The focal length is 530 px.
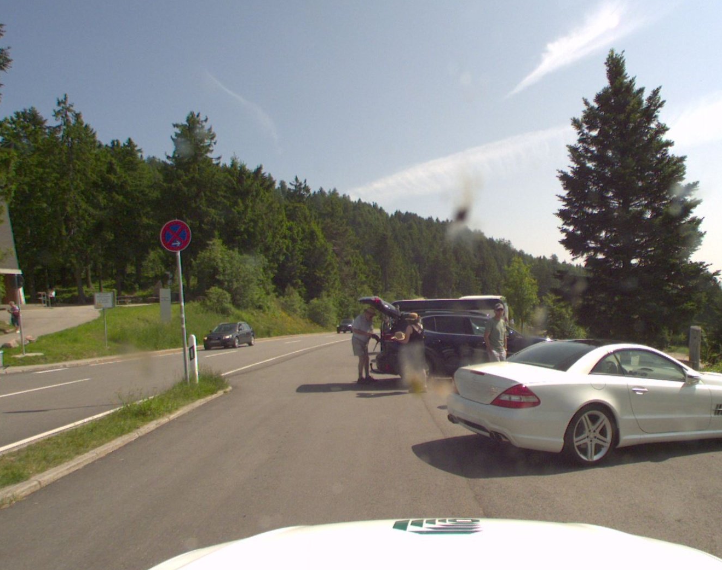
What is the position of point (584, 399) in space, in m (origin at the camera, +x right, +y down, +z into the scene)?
(2.34, 1.18, 5.21)

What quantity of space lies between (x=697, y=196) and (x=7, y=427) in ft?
62.5

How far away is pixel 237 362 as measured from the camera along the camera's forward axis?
18834 millimetres

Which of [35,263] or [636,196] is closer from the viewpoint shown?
[636,196]

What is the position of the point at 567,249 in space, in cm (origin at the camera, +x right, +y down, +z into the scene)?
(874, -146, 2140)

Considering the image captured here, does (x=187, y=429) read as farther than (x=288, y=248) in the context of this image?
No

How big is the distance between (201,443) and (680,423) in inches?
226

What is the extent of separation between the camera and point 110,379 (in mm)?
14485

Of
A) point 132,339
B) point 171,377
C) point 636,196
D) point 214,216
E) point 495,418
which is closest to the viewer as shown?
point 495,418

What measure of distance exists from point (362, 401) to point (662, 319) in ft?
45.4

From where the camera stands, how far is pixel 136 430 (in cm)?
726

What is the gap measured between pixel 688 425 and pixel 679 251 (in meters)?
15.8

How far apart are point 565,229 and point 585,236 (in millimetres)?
1912

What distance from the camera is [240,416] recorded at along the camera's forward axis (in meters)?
8.44

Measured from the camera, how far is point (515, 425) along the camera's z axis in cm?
517

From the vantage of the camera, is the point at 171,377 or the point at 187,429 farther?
the point at 171,377

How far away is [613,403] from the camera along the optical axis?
17.6 ft

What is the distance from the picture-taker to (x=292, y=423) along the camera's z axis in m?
7.80

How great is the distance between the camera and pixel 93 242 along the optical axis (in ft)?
208

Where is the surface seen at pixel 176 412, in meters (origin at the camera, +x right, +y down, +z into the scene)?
(-2.80, 1.98, 8.62)

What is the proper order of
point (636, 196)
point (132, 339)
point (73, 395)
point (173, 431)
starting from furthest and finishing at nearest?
point (132, 339)
point (636, 196)
point (73, 395)
point (173, 431)

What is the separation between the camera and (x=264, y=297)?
58272 millimetres

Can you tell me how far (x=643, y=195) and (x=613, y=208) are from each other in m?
1.28
